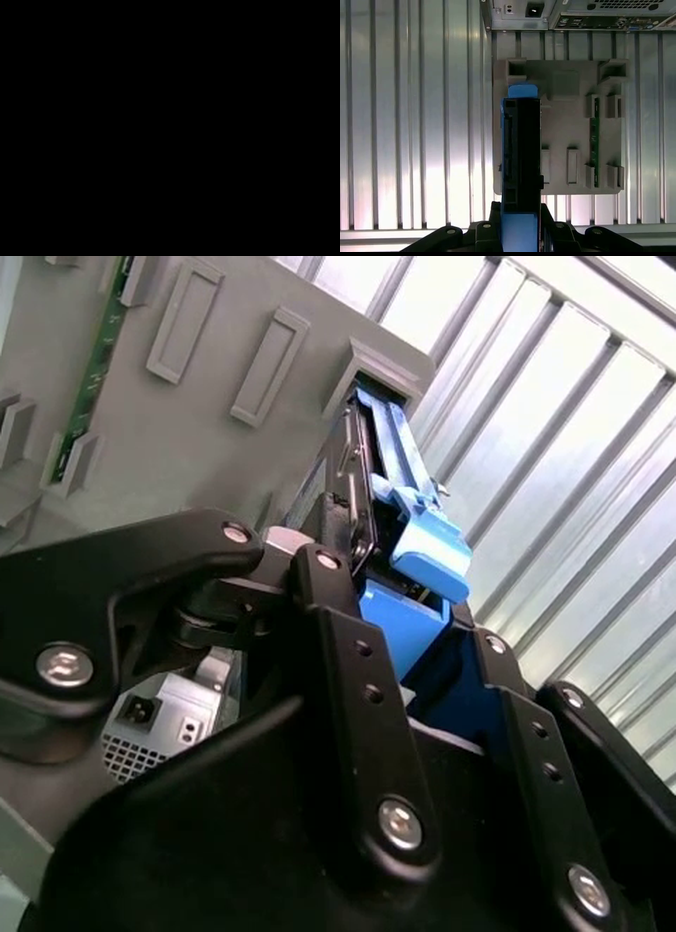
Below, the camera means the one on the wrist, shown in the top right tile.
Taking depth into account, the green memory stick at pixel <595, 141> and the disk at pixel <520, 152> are 0.231 m apart.
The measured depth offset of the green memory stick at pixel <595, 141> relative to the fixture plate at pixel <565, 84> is 0.122 m.
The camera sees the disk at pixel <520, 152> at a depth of 0.124 m.
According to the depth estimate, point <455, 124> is 0.340 m from the camera.
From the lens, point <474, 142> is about 0.341 m away.
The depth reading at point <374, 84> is 0.338 m.
